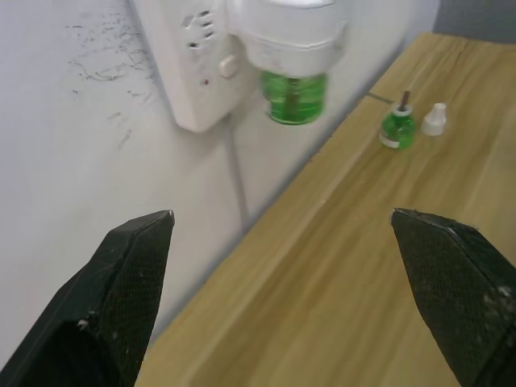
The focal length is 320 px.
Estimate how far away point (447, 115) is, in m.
0.43
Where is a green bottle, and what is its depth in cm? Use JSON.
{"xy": [294, 97], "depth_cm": 20.2}
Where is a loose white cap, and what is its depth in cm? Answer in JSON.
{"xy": [435, 120], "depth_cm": 40.9}
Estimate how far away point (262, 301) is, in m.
0.32
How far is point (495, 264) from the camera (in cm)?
6.5
